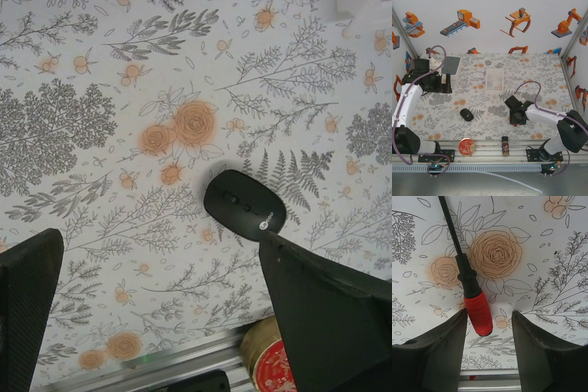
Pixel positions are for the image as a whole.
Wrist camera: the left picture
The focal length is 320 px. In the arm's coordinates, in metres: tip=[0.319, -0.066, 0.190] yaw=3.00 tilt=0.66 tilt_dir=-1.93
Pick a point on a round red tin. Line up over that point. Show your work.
Round red tin: at (273, 366)
Spot straight below the gripper: (132, 175)
Error right in the image ≈ 0.161 m
Error up in the image ≈ -0.227 m
Image right, in the arm's axes = (cos(yaw), sin(yaw)) = (cos(3.00), sin(3.00)) = (-0.990, 0.141)
Image up, in the arm's axes = (-sin(yaw), cos(yaw)) = (-0.141, -0.990)
Move = error right × image right + error up × image up = 0.161 × (-0.990, 0.141) + (-0.227) × (-0.141, -0.990) = (-0.127, 0.247) m
Target = tip + move = (0.319, -0.066) + (-0.127, 0.247) = (0.192, 0.181) m
Distance to move = √((-0.127)² + 0.247²) = 0.278 m
Lined up to begin with (within 0.02 m)? 0.278 ≥ 0.02, so no
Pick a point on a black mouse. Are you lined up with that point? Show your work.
Black mouse: at (244, 204)
Spot straight below the gripper: (132, 175)
Error right in the image ≈ 0.111 m
Error up in the image ≈ -0.028 m
Image right, in the arm's axes = (cos(yaw), sin(yaw)) = (cos(3.00), sin(3.00)) = (-0.990, 0.141)
Image up, in the arm's axes = (-sin(yaw), cos(yaw)) = (-0.141, -0.990)
Move = error right × image right + error up × image up = 0.111 × (-0.990, 0.141) + (-0.028) × (-0.141, -0.990) = (-0.106, 0.043) m
Target = tip + move = (0.319, -0.066) + (-0.106, 0.043) = (0.213, -0.023) m
Distance to move = √((-0.106)² + 0.043²) = 0.114 m
Lined up (within 0.02 m)? 0.114 ≥ 0.02, so no
